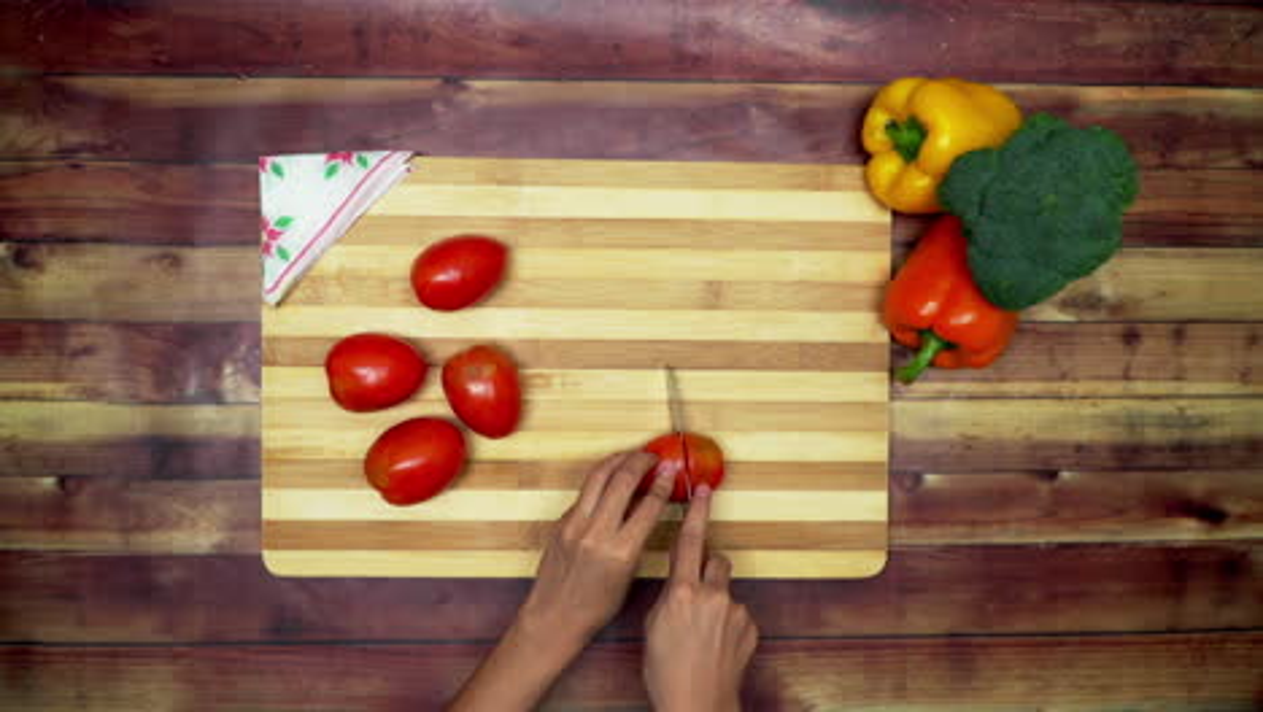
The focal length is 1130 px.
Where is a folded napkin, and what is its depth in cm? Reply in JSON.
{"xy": [317, 206], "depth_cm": 74.5}
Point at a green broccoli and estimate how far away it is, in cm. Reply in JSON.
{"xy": [1040, 209], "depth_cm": 66.4}
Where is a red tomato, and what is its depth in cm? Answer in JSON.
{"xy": [373, 370], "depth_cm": 71.5}
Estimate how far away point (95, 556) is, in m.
0.776
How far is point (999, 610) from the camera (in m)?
0.804
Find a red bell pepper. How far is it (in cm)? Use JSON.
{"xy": [943, 308], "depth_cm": 71.4}
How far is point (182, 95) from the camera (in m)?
0.767
